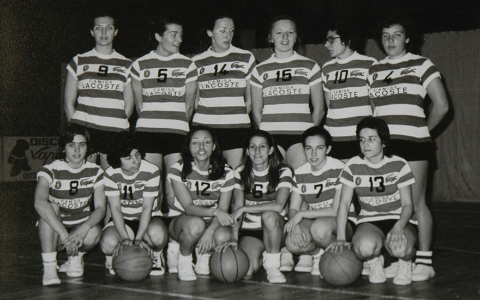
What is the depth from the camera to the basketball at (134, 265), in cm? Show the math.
Edge pixels: (112, 263), (152, 263)
True size across the view ≈ 30.9 cm
Size in pixels = 152 - 112 = 40 px
Focal length ≈ 570 px
Depth = focal length · true size / size in pixels = 570 · 30.9 / 40 = 440.3 cm
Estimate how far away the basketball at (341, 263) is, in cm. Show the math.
Edge pixels: (319, 266), (362, 266)
True size across the view ≈ 31.6 cm
Size in pixels = 362 - 319 = 43 px
Depth = focal length · true size / size in pixels = 570 · 31.6 / 43 = 418.9 cm
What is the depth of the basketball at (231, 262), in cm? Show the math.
Edge pixels: (209, 264), (249, 264)
True size across the view ≈ 30.1 cm
Size in pixels = 249 - 209 = 40 px
Depth = focal length · true size / size in pixels = 570 · 30.1 / 40 = 428.9 cm
